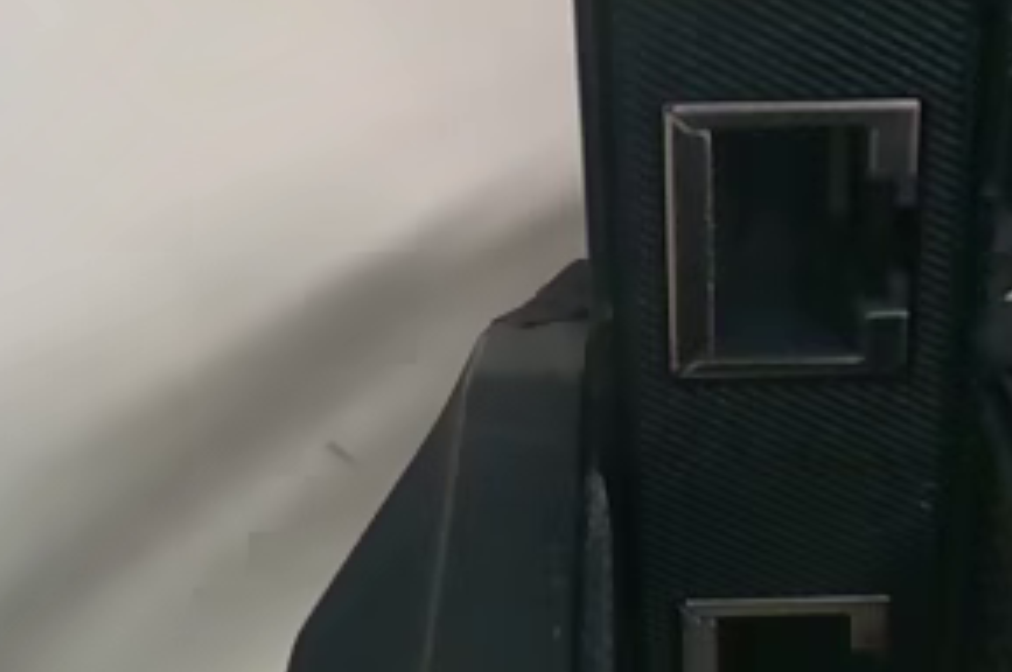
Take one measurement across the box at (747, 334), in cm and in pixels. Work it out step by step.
Real size ≈ 2.0 cm
Edge pixels: (600, 334), (971, 334)
Size in pixels = 971 - 600 = 371 px
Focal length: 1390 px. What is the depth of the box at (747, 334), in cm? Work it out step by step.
Distance from the camera = focal length × real size / size in pixels = 1390 × 2.0 / 371 = 7.5 cm
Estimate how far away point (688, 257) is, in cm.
7.4
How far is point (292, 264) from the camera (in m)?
0.259
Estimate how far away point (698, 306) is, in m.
0.074
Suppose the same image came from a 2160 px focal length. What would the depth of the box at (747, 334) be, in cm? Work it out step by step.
Distance from the camera = focal length × real size / size in pixels = 2160 × 2.0 / 371 = 11.6 cm
